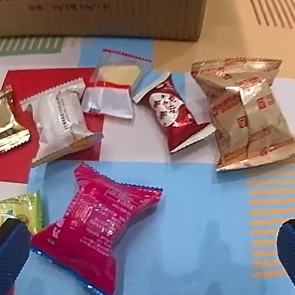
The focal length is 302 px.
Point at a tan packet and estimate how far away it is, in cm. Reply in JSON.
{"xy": [247, 114], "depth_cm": 18.3}
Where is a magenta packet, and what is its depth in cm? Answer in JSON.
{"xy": [100, 224], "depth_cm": 15.3}
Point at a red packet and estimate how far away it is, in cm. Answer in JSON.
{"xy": [176, 112], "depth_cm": 20.1}
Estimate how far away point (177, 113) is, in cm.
20.1
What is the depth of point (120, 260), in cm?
17.1
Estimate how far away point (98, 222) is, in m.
0.153
